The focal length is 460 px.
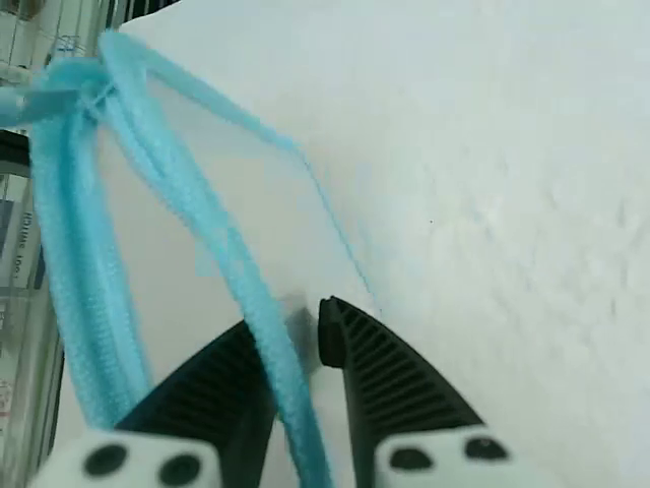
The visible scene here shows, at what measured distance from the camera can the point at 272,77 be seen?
413 mm

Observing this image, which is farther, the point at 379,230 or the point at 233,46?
the point at 233,46

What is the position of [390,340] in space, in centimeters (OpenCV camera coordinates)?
(1.4, 2.4, 11.5)

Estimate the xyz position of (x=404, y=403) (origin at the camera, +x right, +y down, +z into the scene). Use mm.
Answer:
(14, 31, 90)

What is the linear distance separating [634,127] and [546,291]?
0.322ft

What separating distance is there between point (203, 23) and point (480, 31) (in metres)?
0.31

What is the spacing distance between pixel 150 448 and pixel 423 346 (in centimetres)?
24.1

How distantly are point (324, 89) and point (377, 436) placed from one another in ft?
1.10

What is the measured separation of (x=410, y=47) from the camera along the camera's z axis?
333mm

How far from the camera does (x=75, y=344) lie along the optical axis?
10.9 centimetres

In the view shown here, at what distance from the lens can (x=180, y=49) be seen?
50.4 cm

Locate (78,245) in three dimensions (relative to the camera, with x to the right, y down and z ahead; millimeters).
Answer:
(-62, 0, 112)

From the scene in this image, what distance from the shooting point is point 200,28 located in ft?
1.60

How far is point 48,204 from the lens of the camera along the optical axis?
0.11 metres

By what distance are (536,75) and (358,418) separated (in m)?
0.26

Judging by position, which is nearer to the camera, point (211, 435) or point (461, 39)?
point (211, 435)

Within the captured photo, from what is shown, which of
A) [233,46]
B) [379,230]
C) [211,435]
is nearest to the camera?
[211,435]

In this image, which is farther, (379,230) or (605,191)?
(379,230)

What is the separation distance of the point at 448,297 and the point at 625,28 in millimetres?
181

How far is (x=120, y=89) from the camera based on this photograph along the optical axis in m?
0.11

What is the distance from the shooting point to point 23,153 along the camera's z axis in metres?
0.58

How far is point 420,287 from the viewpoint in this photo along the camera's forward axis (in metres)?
0.30

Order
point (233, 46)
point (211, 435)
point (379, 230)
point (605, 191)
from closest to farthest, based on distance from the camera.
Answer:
point (211, 435)
point (605, 191)
point (379, 230)
point (233, 46)
